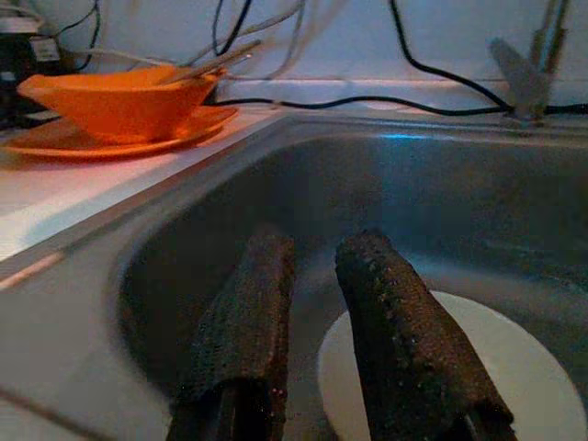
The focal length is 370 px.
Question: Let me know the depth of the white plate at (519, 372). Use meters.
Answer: 0.270 meters

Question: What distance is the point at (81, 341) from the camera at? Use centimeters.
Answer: 13.1 centimeters

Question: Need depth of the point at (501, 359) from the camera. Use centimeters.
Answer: 28.1 centimeters

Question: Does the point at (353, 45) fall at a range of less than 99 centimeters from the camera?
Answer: Yes

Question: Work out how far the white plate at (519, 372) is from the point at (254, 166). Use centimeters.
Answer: 26.5 centimeters

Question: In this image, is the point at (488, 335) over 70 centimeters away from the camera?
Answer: No

